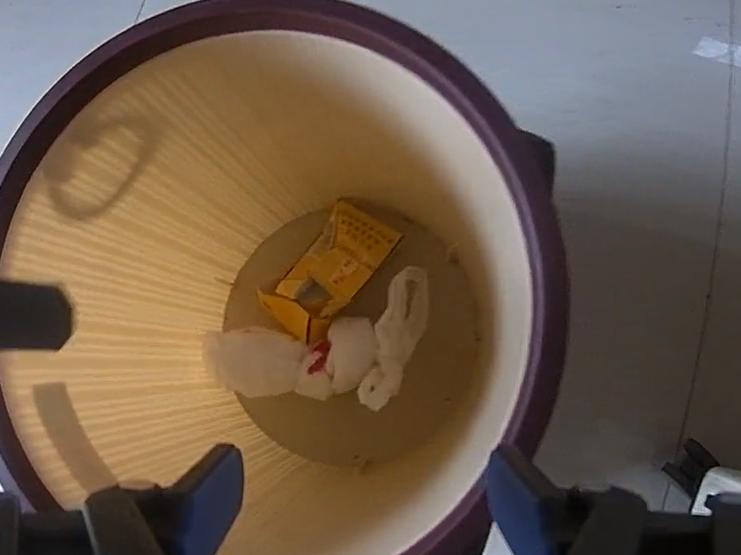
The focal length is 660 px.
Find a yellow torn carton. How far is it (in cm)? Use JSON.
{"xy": [354, 244], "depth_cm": 45.5}
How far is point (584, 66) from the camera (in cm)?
71.7
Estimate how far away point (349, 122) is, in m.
0.322
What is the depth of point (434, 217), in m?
0.409
